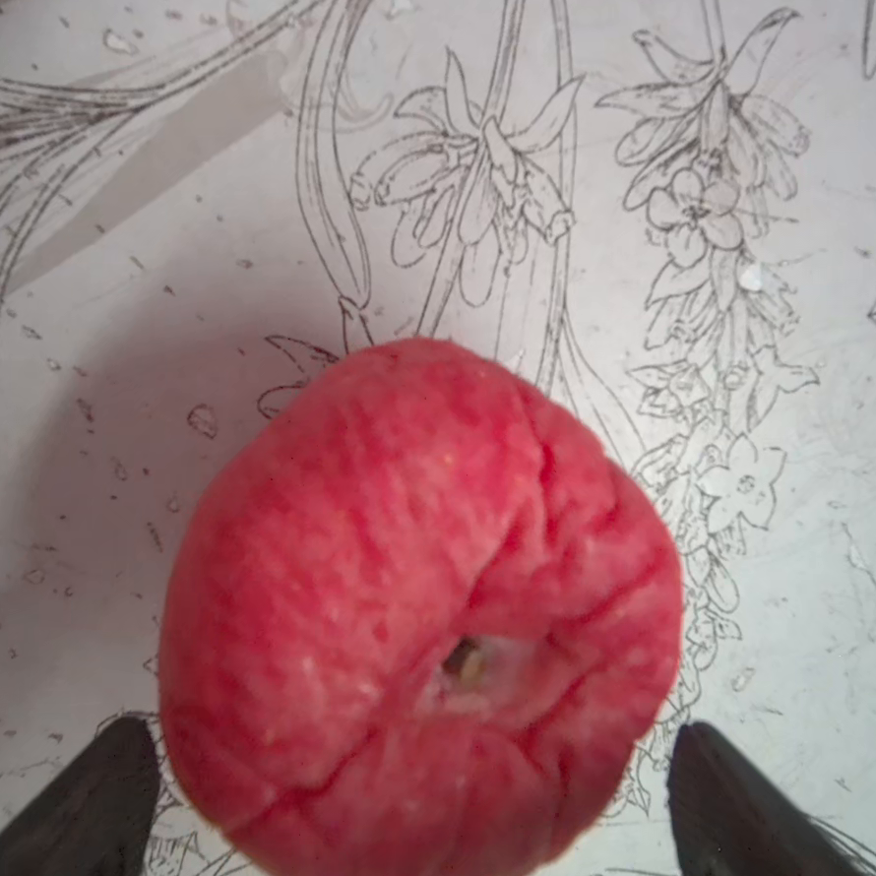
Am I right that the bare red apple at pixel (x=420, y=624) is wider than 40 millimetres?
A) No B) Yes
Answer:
B)
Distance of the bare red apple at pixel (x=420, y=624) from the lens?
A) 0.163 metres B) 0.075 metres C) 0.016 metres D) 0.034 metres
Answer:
B)
